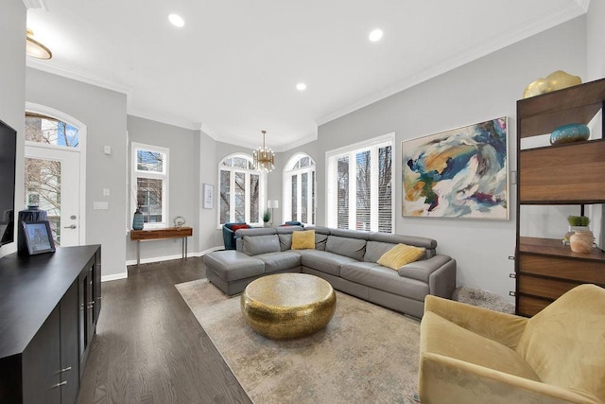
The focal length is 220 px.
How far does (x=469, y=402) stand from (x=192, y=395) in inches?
63.3

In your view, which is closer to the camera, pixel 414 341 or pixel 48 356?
pixel 48 356

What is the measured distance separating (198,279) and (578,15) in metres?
5.65

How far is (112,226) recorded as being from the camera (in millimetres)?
3648

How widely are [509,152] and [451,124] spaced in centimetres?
77

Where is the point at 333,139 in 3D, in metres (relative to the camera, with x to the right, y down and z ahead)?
(0.65, -1.32, 4.73)

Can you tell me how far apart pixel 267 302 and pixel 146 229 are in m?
3.95

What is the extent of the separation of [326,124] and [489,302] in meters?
4.01

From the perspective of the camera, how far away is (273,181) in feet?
24.1

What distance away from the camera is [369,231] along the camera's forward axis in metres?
4.14

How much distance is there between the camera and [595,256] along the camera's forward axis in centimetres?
147

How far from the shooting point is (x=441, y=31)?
2498 mm

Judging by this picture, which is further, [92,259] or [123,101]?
[123,101]

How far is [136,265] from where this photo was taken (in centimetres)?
450

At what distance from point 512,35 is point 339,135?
8.78 feet

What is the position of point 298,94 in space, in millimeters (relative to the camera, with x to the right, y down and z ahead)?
(-75, -1894, 3922)

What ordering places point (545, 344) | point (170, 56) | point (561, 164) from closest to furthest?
1. point (545, 344)
2. point (561, 164)
3. point (170, 56)

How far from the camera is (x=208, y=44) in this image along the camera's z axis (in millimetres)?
2703

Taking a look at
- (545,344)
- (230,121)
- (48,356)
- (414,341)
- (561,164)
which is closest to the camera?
(48,356)

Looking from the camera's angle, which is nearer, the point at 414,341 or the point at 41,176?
the point at 414,341

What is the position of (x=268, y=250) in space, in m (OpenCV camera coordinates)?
(-0.59, 0.85, 3.91)

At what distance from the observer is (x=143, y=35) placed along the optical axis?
8.42ft

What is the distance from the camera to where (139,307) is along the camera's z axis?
2.70 metres
